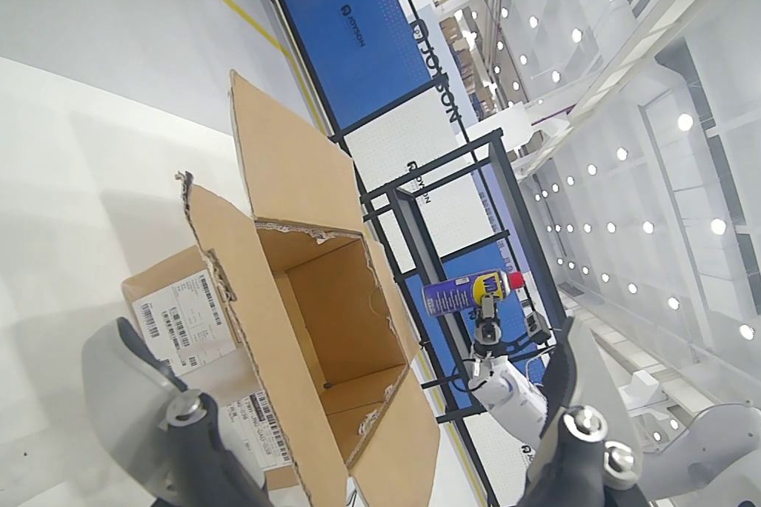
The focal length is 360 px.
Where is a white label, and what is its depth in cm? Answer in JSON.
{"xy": [181, 320], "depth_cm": 31.7}
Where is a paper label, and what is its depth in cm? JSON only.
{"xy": [253, 421], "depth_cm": 28.2}
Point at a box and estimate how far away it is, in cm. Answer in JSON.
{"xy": [310, 296], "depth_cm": 61.8}
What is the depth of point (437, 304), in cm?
69.0
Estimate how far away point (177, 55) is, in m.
1.609
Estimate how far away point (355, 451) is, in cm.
33.0
